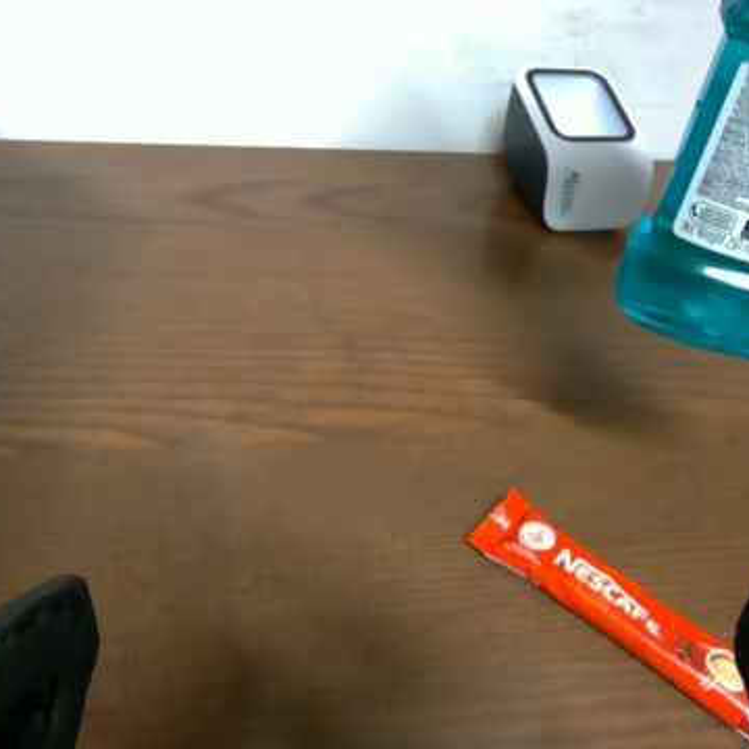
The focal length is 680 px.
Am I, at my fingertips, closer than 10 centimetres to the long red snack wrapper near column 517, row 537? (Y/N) N
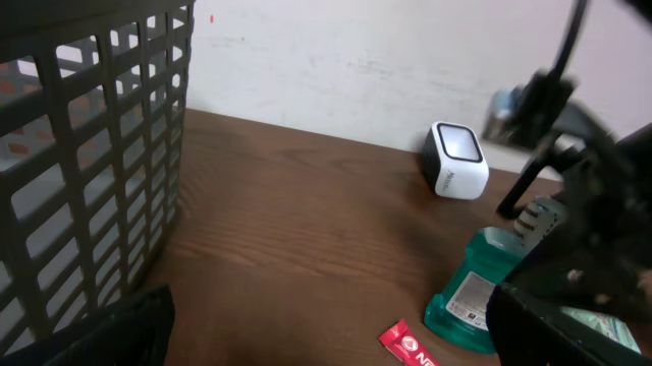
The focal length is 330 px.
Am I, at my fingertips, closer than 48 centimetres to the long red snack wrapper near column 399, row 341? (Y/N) Y
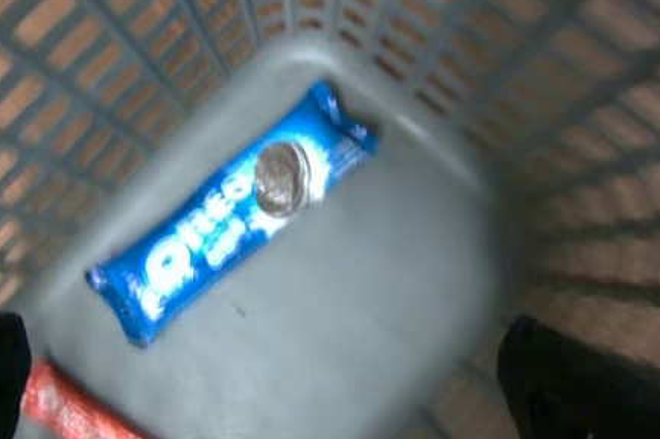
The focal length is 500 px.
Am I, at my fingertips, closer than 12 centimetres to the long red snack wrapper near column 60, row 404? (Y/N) N
